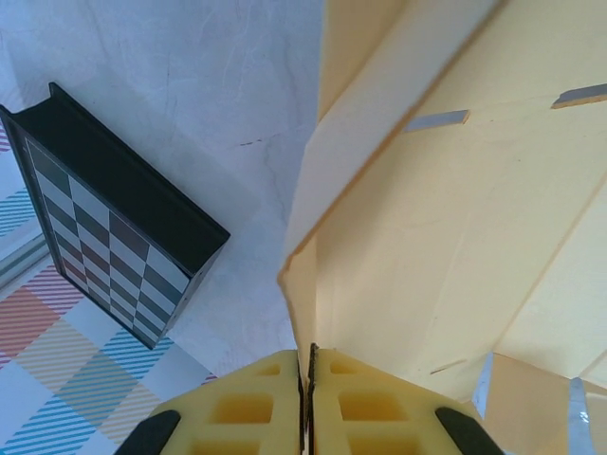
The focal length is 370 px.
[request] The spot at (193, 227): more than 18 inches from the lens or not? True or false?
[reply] false
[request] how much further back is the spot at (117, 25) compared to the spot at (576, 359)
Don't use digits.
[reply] one inch
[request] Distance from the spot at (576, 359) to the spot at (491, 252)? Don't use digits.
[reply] three inches
